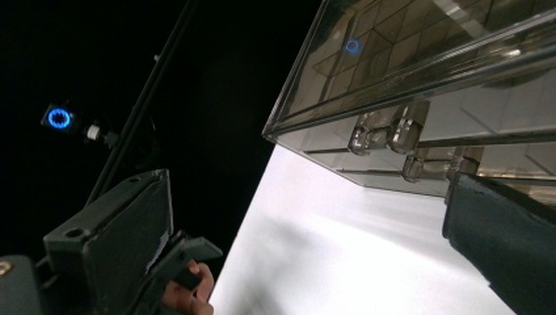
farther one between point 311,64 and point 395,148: point 311,64
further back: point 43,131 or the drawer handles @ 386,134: point 43,131
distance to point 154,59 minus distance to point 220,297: 54.4 cm
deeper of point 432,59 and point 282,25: point 282,25
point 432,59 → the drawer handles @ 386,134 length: 4.0 cm
